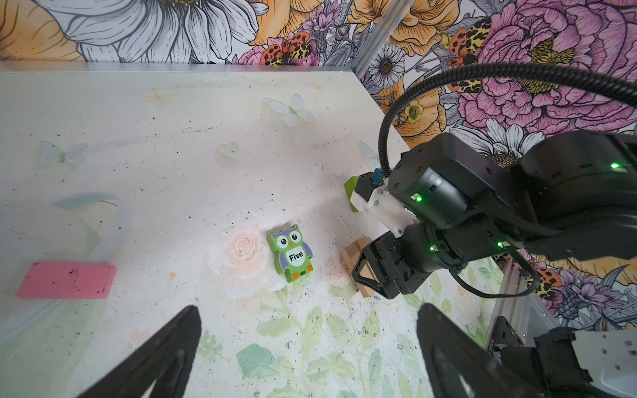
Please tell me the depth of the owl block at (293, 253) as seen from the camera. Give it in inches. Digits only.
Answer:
12.8
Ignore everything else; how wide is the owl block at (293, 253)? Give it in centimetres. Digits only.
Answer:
5.2
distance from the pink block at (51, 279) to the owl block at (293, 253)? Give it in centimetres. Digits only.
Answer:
24.5
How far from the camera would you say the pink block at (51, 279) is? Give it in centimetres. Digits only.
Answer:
20.8
